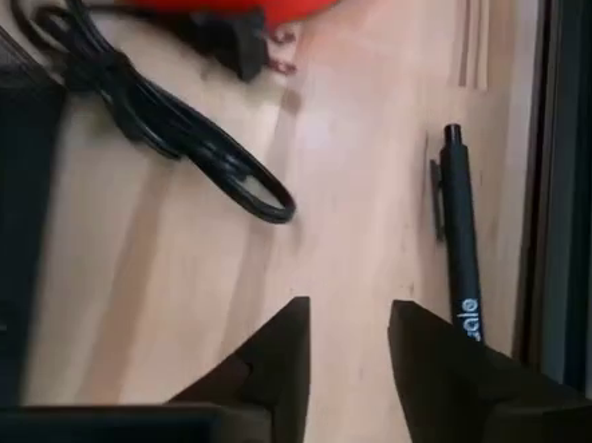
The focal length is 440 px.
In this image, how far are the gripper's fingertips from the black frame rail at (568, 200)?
83 millimetres
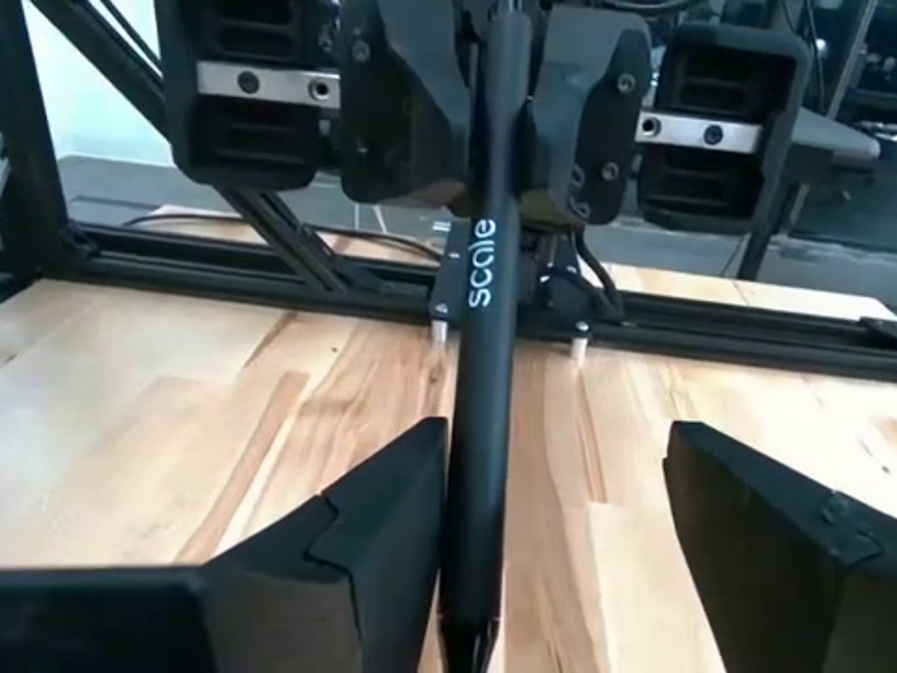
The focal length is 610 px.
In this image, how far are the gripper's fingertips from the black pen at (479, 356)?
22 millimetres
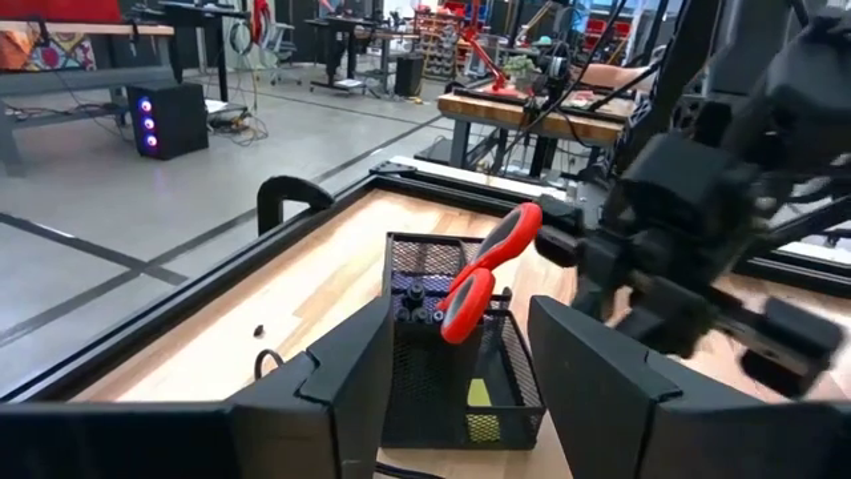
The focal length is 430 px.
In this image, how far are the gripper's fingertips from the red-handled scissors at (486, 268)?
105 millimetres
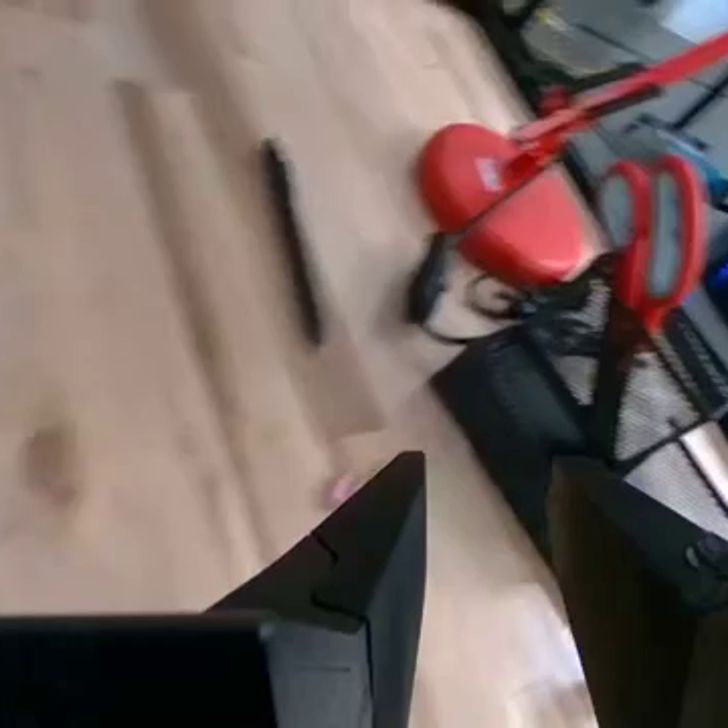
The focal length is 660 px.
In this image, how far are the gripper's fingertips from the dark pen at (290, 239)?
289 millimetres
